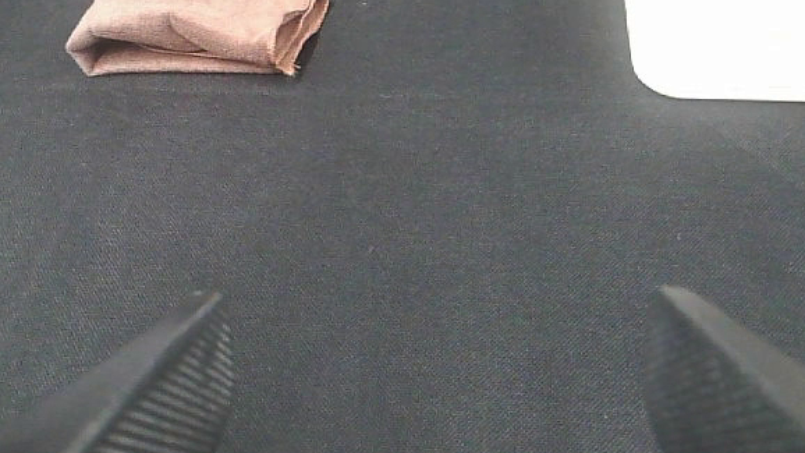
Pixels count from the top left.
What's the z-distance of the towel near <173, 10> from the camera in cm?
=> The towel near <173, 10> sits about 48.5 cm away.
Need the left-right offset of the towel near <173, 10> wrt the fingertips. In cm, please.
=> Estimate: 17.3 cm left.
